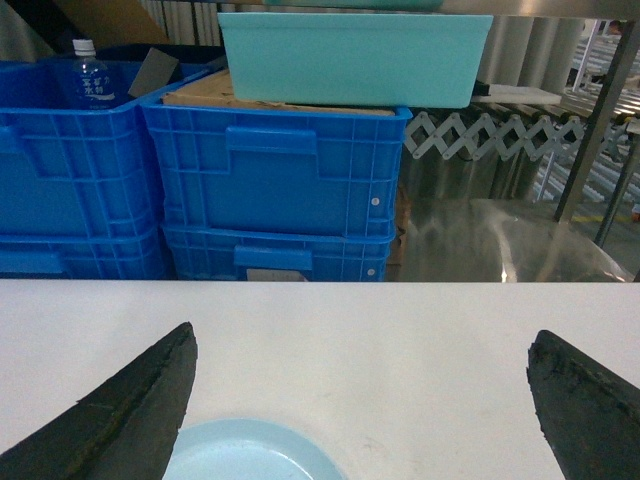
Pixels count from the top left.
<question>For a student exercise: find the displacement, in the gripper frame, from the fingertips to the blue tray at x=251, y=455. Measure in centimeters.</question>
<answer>7.0 centimetres left; 22.7 centimetres down; 11.0 centimetres forward.</answer>
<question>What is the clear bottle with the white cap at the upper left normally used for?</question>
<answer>It is normally used for holding a drink such as water.</answer>
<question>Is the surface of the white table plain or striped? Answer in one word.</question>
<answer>Plain</answer>
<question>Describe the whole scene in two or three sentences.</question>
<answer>A pale round object lies on a white tabletop, with two dark gripper fingers reaching in from the left and right. Behind the table are blue plastic crates, a teal box on top of one of them, and a bottle at the upper left. Metal framework and a grey floor can be seen on the right.</answer>
